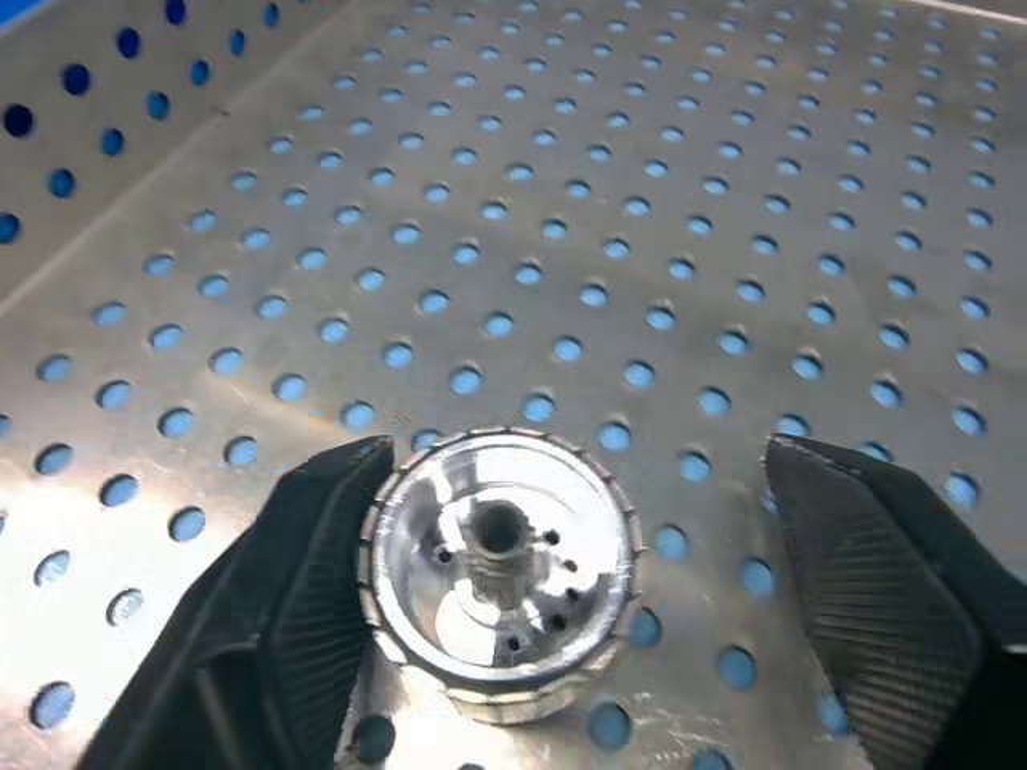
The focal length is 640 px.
The breadth of the roller is about four centimetres.
